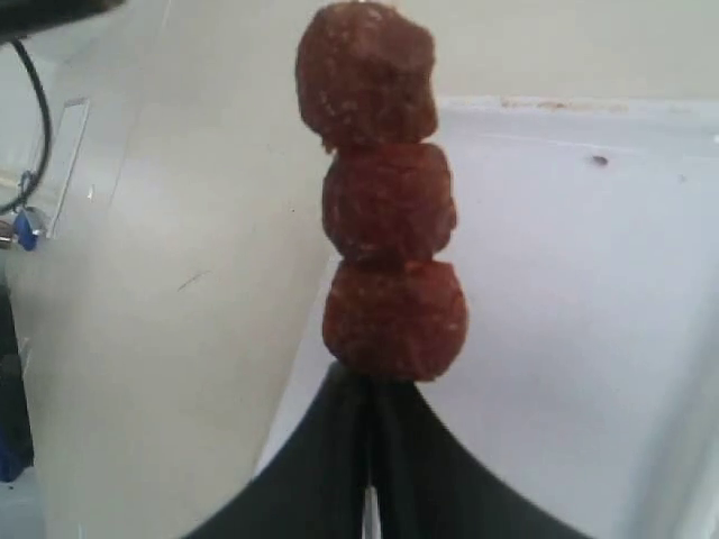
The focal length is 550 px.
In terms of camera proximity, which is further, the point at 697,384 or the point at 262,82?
the point at 262,82

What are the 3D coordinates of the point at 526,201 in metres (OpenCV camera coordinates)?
(0.063, -0.017, 0.207)

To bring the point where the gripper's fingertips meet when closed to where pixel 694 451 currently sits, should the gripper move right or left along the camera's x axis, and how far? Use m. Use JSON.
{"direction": "right", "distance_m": 0.086}

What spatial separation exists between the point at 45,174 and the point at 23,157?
5.9cm

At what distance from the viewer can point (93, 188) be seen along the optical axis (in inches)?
31.91

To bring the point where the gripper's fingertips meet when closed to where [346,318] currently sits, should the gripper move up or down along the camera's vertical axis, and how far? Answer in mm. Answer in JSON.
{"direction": "up", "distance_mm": 21}

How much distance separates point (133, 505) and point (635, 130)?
1.445 ft

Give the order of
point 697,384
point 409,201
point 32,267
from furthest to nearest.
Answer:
point 32,267 > point 697,384 > point 409,201

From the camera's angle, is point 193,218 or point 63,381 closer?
point 193,218

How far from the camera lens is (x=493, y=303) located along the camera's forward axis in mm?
206

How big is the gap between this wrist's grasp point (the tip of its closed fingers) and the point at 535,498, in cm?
9.1

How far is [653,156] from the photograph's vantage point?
17.5 cm

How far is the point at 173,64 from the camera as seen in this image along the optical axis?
2.113 ft

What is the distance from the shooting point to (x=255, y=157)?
0.411m

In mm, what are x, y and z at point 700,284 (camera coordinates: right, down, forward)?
(94, 10, 154)

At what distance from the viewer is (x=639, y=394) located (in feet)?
0.523

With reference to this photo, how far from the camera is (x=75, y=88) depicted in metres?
1.090

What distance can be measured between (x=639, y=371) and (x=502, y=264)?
61 mm

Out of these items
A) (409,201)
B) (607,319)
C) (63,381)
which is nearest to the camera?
(409,201)

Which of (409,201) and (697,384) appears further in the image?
(697,384)

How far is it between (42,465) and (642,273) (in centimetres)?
75.4

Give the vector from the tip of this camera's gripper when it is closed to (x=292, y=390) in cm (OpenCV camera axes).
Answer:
(-3.6, 4.1, 17.0)

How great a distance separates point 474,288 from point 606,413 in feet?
0.217

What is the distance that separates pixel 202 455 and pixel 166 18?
573 millimetres

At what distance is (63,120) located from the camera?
1071 mm

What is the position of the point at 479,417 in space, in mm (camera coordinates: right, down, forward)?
(44, 61, 200)

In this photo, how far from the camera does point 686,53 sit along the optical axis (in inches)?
7.29
